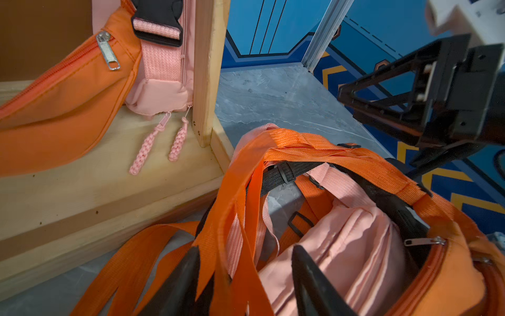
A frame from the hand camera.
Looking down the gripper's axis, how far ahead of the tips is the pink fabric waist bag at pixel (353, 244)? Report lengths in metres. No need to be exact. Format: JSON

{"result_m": 0.08}

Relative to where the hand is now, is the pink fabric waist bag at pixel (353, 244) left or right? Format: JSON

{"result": "right"}

